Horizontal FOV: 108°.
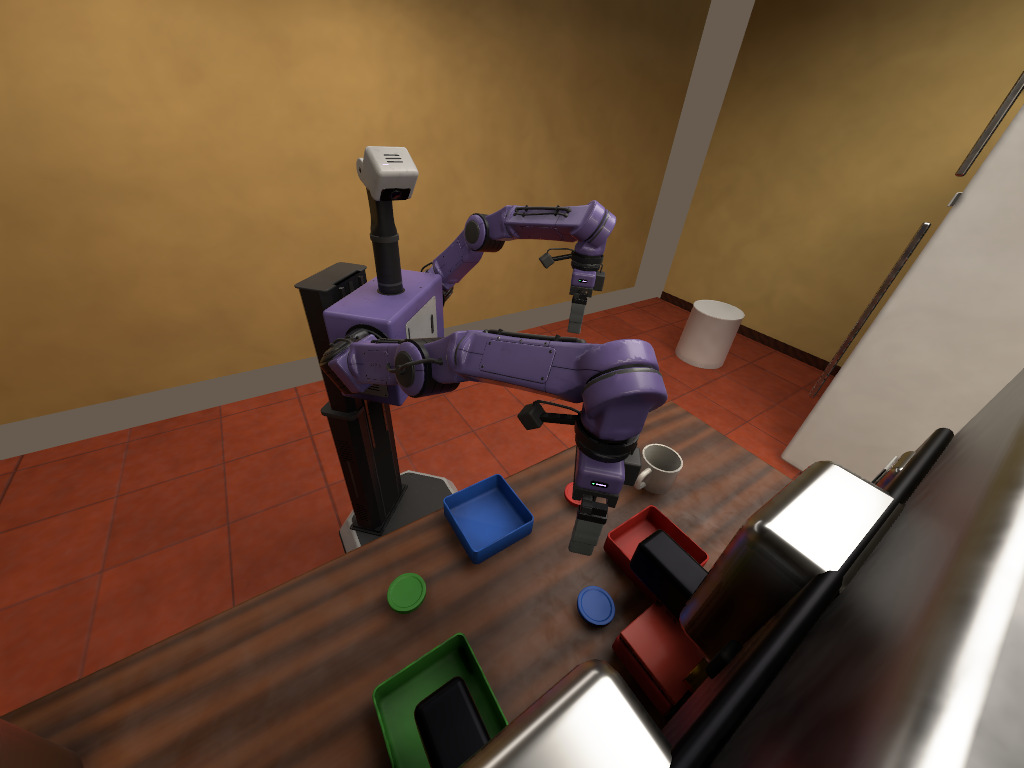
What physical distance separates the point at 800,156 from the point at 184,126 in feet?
13.535

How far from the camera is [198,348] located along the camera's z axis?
240.3cm

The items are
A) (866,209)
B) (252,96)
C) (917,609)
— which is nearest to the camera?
(917,609)

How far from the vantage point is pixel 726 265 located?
365.2 cm

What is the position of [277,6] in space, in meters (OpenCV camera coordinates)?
(-1.162, -1.871, 1.846)

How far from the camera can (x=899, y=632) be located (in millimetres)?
136

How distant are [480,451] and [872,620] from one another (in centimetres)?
203.7

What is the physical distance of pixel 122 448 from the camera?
1.995 metres

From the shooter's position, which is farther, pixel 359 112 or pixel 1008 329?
pixel 359 112

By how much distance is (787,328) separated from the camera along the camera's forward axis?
3.365 metres

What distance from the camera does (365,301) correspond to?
0.896 m

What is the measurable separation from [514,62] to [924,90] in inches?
103.85

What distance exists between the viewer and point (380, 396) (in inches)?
37.30

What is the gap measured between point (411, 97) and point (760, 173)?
291.1 centimetres

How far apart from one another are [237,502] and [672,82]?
15.071 ft

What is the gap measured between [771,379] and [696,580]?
314.6cm

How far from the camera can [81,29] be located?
1.577m

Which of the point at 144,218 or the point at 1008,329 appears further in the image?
the point at 144,218

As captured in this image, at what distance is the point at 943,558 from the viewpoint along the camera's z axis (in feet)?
0.520

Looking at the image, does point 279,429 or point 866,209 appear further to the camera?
point 866,209

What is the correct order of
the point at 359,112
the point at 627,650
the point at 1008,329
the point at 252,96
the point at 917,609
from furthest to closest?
the point at 359,112 > the point at 252,96 > the point at 1008,329 > the point at 627,650 > the point at 917,609

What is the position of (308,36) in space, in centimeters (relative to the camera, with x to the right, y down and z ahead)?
(-107.0, -182.7, 195.8)

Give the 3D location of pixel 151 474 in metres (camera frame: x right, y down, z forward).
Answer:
(-1.814, 0.455, 1.873)
